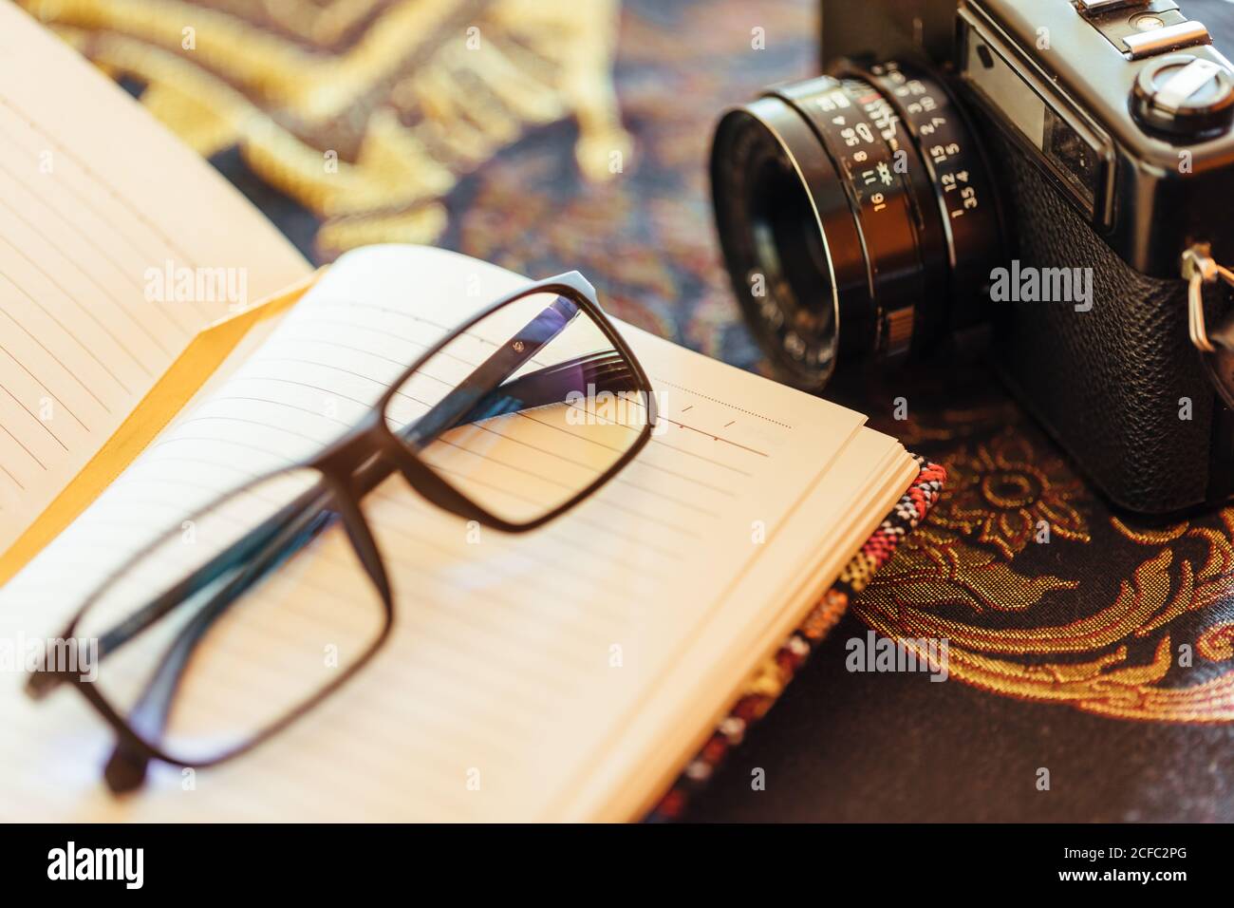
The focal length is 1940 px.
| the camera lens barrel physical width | 6.0cm |
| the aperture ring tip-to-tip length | 5.9cm |
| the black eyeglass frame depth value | 35.0cm |
